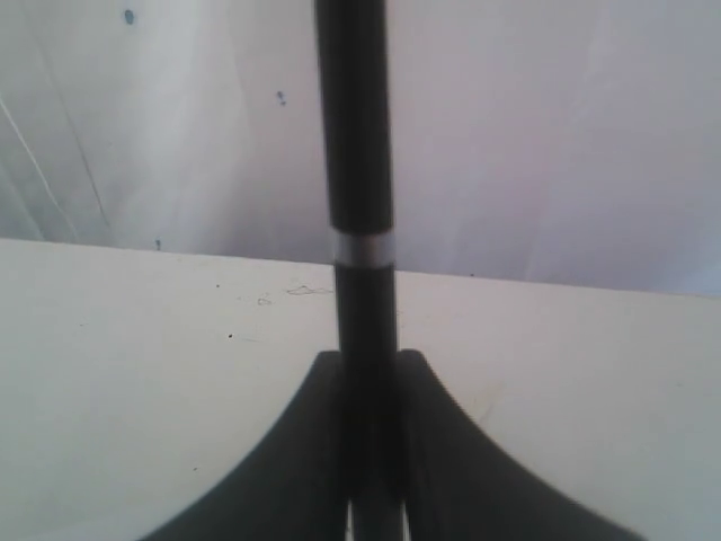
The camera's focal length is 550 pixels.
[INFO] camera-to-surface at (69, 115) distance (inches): 17.8
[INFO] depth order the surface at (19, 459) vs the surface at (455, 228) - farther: surface at (455, 228)
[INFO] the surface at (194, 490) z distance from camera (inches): 11.7
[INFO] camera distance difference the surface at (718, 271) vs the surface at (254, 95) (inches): 3.0
